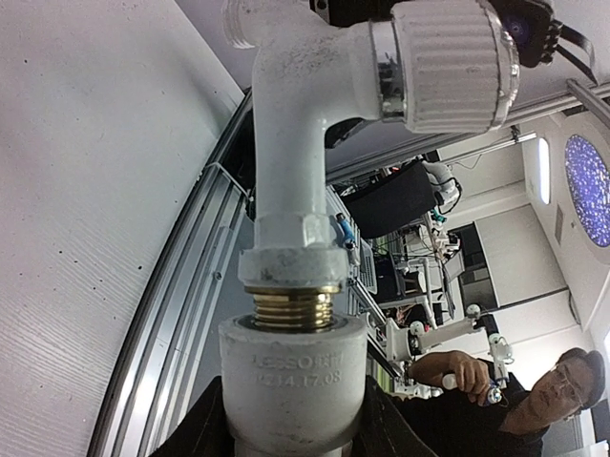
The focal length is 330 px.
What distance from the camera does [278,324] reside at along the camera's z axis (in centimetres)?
6.6

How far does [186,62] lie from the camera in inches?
19.96

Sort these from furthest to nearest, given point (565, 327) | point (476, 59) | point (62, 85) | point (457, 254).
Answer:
point (565, 327)
point (457, 254)
point (62, 85)
point (476, 59)

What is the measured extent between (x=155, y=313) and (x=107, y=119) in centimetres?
24.4

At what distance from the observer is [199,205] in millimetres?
447

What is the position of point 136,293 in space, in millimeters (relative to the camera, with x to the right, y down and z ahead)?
(-187, 73, 325)

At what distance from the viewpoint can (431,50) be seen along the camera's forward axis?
0.061m

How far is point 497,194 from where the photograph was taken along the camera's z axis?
5066mm

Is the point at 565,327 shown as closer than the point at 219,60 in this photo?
No

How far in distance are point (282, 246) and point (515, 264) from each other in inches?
224.90

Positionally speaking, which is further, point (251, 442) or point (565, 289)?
point (565, 289)

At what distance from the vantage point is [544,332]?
3566 mm

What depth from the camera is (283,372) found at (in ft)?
0.199

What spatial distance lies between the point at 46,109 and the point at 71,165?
7.3 cm

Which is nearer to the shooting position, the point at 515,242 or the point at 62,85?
the point at 62,85

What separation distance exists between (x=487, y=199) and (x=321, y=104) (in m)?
6.030

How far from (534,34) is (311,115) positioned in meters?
0.138

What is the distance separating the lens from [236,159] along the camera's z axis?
545 millimetres

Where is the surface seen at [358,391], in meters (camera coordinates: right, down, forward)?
(0.012, 0.037, 0.067)

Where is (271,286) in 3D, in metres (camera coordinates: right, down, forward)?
(-0.007, 0.012, 0.065)

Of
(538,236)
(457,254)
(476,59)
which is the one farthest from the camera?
(538,236)

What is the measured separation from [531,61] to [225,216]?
44.4cm

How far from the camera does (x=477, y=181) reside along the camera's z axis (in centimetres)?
505.5
